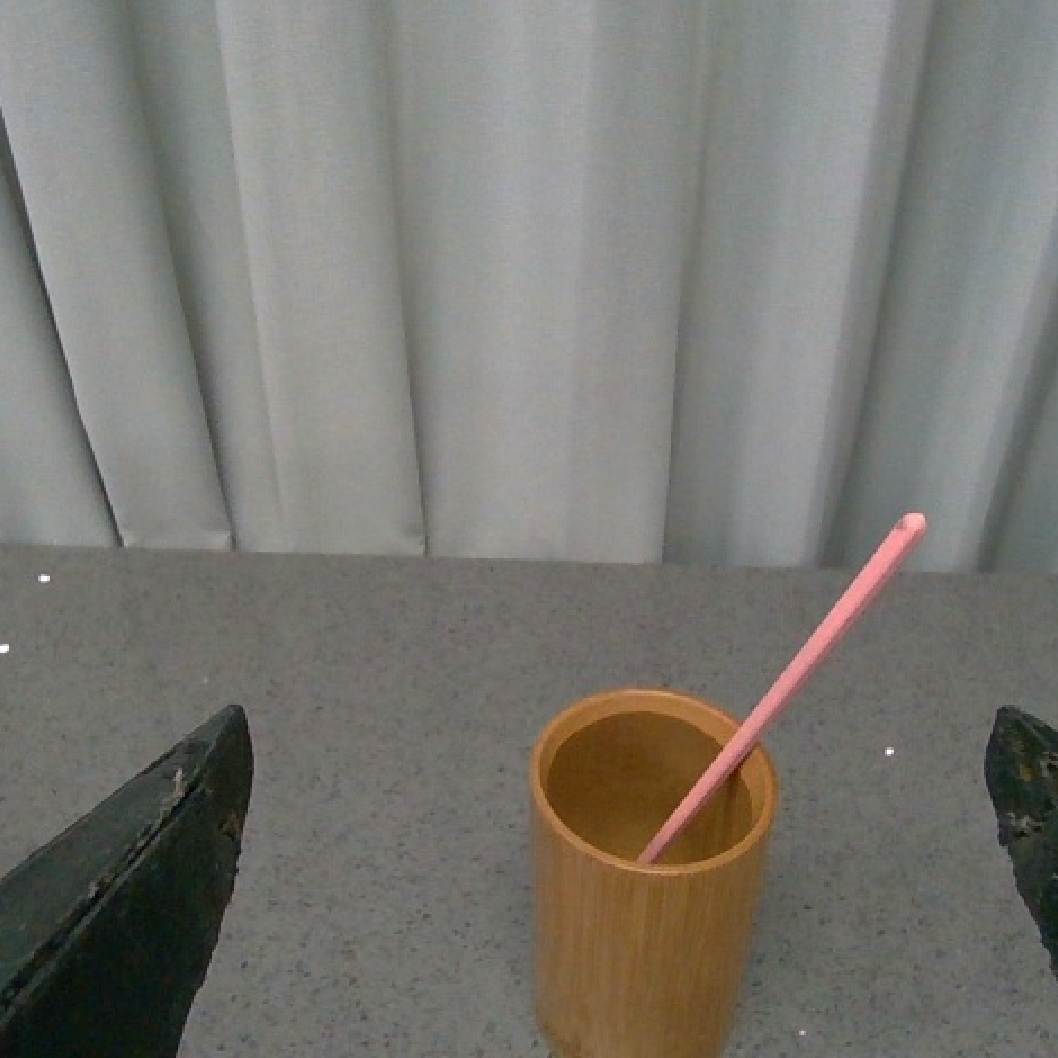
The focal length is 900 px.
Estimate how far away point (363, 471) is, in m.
0.61
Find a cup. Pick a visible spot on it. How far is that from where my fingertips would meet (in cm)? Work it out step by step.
Where the fingertips would meet: at (598, 730), depth ≈ 10.0 cm
Cup: at (640, 944), depth ≈ 28.4 cm
Forward = object depth − fingertip depth = 28.4 − 10.0 = 18.4 cm
Right of the fingertips ≈ 2.8 cm
Down from the fingertips ≈ 11.0 cm
Distance = √(forward² + right² + down²) = √(18.4² + 2.8² + 11.0²) = 21.6 cm
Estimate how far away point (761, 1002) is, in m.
0.36
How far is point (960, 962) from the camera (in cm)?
37.8
